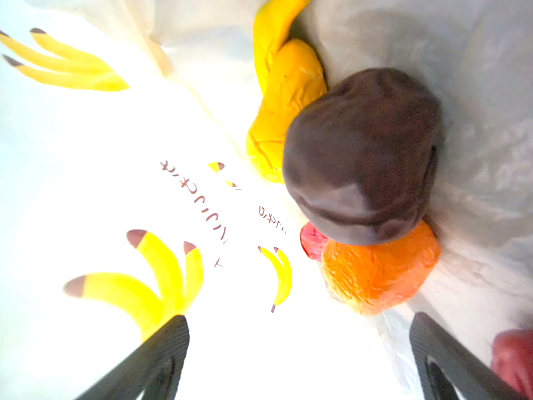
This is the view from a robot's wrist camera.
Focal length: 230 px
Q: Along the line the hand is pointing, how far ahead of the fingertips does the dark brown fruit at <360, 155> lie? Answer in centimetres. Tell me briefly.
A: Something like 0.6 centimetres.
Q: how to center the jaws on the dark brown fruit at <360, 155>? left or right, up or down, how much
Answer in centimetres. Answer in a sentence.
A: Move 2.0 centimetres right and 6.7 centimetres up to align with the dark brown fruit at <360, 155>.
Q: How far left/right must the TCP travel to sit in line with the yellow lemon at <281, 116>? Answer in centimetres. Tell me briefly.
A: Probably 0.7 centimetres left.
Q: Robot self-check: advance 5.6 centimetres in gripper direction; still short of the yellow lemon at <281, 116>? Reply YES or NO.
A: YES.
